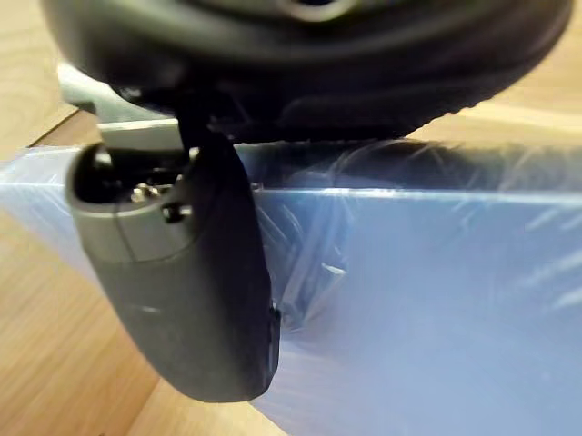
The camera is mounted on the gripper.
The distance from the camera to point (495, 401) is 4.0 inches.
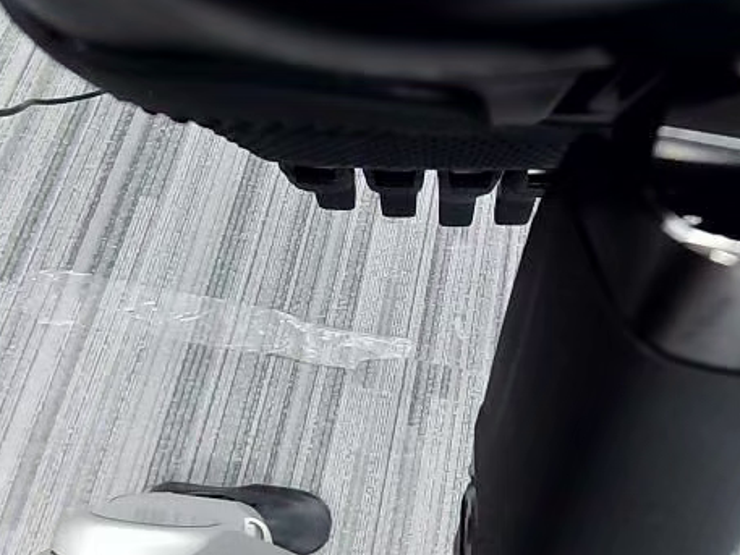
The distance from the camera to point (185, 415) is 22.6 inches.
